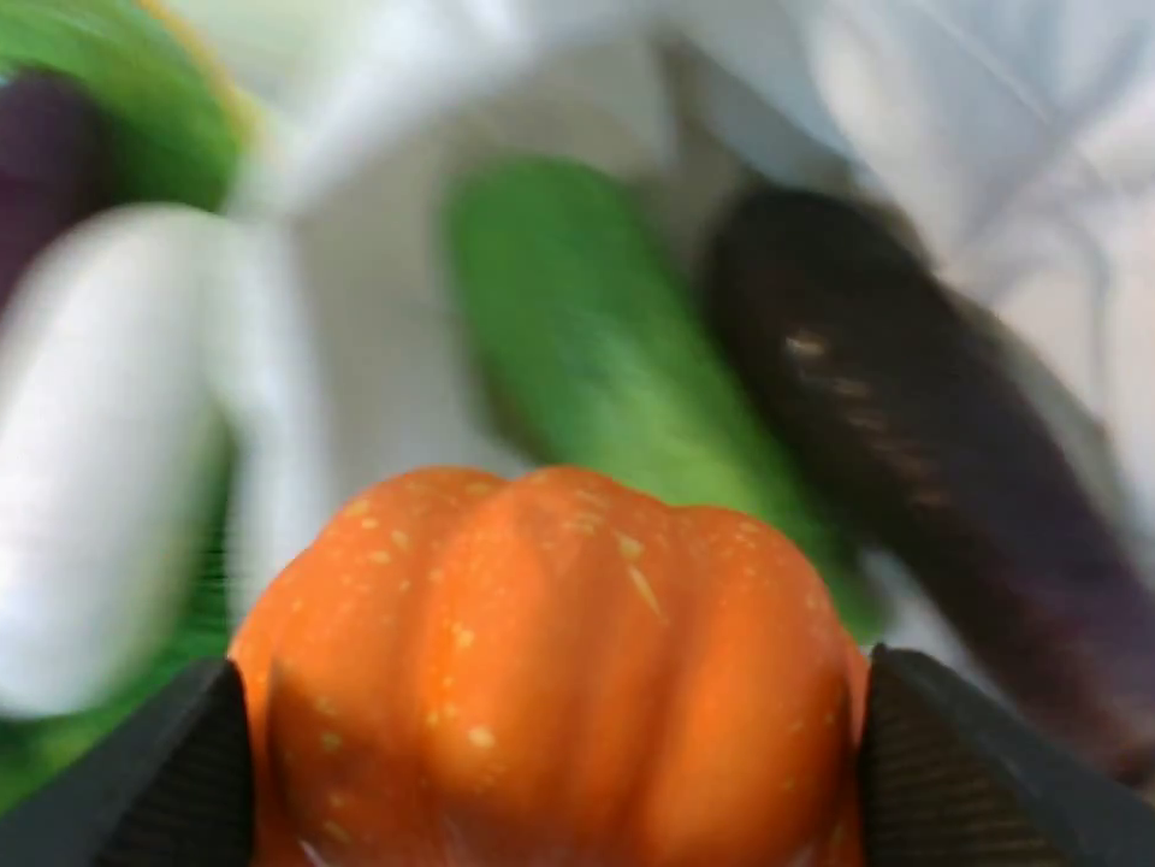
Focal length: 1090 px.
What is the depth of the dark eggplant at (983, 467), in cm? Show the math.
Actual span ≈ 4.0 cm
Edge pixels: (881, 541), (1043, 425)
Span in the image = √((1043 - 881)² + (541 - 425)²) = 199 px
Depth = focal length × actual span / span in the image = 1090 × 4.0 / 199 = 21.9 cm
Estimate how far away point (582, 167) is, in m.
0.24
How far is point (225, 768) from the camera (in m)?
0.10
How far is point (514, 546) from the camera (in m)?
0.11
